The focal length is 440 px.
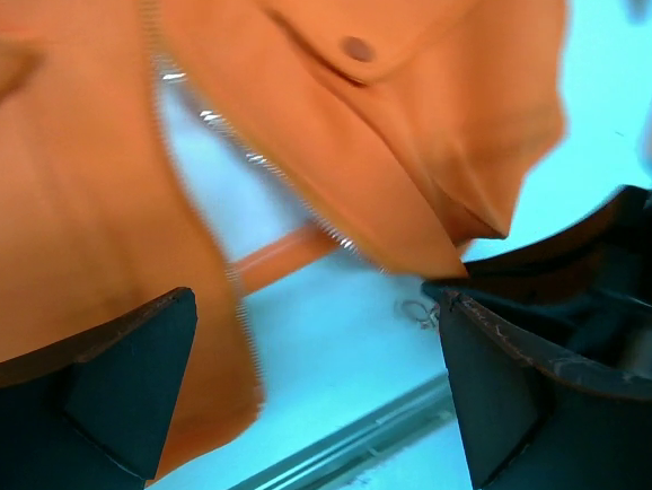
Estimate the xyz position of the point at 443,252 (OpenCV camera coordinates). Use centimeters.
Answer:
(6.3, 0.4, 23.4)

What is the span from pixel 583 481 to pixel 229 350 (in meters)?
0.20

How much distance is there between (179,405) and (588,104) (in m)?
0.38

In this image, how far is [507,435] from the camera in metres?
0.09

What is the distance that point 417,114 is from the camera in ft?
0.82

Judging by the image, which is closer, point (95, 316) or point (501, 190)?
point (95, 316)

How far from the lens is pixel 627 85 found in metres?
0.38

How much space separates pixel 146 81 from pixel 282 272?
0.12 m

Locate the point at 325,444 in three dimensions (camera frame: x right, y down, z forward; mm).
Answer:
(0, 134, 296)

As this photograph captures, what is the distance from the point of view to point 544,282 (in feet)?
0.59

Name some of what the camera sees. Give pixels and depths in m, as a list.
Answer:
- flap pocket (362,53): 0.238 m
- zipper (261,160): 0.233 m

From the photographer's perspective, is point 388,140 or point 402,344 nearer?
point 388,140

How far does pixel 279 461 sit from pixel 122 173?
19.8 cm

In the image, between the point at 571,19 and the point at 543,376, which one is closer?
the point at 543,376

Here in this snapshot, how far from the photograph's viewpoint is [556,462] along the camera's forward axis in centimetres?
7.0

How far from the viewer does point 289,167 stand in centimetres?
21.5

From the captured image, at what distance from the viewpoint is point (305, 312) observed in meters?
0.27

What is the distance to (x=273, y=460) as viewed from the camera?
0.912 feet
